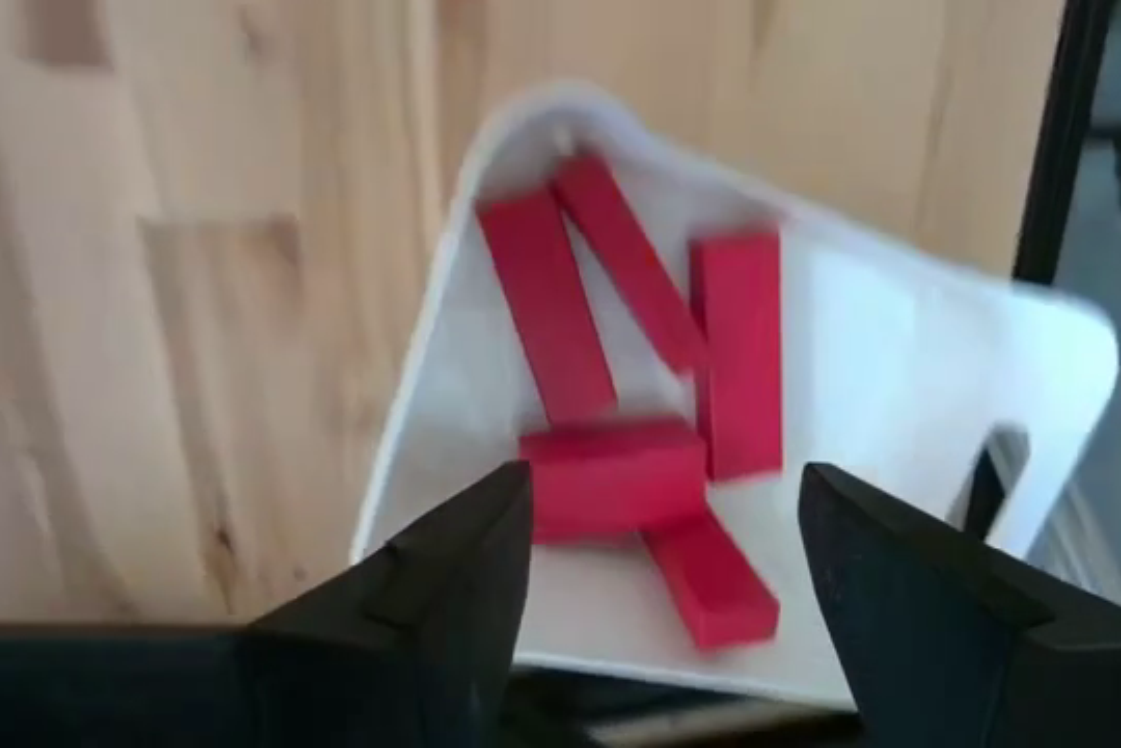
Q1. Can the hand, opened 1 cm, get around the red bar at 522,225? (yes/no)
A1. no

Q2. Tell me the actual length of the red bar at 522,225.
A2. approx. 7.7 cm

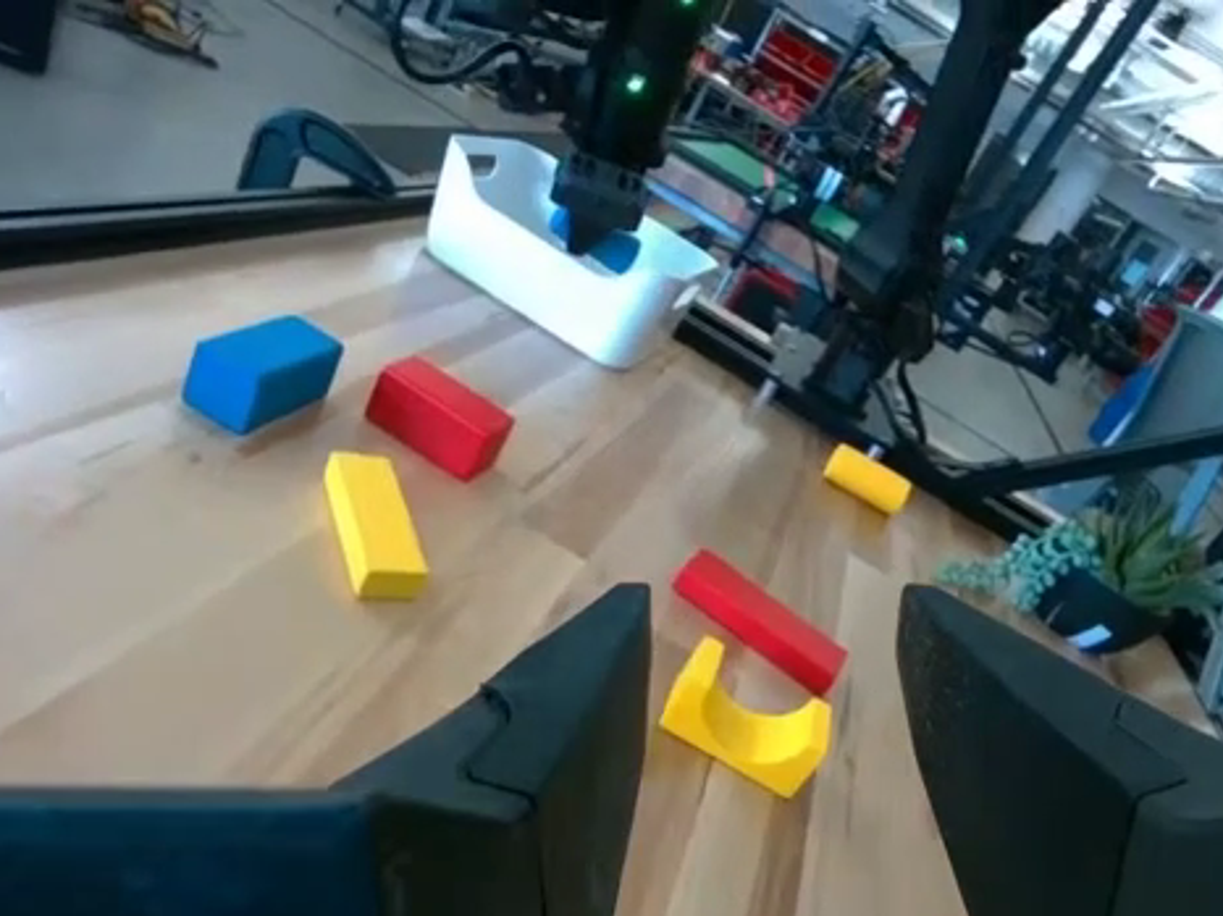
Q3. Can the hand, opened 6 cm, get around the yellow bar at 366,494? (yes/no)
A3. yes

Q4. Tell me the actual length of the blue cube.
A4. approx. 6.5 cm

